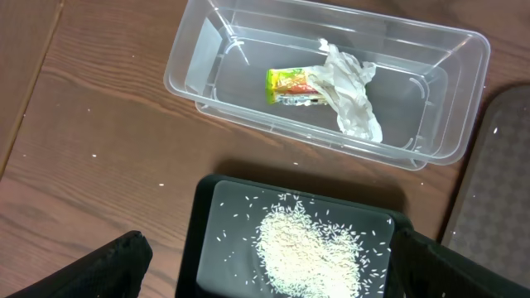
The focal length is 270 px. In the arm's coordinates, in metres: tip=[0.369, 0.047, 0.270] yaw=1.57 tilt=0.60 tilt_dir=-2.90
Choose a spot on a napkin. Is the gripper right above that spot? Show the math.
Napkin: at (352, 95)
Where the gripper would land: (297, 198)
Error right in the image ≈ 0.067 m
Error up in the image ≈ 0.125 m
Image right, in the arm's axes = (cos(yaw), sin(yaw)) = (cos(1.57), sin(1.57)) = (0.001, 1.000)
Image up, in the arm's axes = (-sin(yaw), cos(yaw)) = (-1.000, 0.001)
Move = error right × image right + error up × image up = 0.067 × (0.001, 1.000) + 0.125 × (-1.000, 0.001) = (-0.125, 0.067) m
Goal = tip + move = (0.369, 0.047) + (-0.125, 0.067) = (0.244, 0.114) m
Length of the move = √((-0.125)² + 0.067²) = 0.142 m
Lined up (within 0.02 m)? 0.142 ≥ 0.02, so no
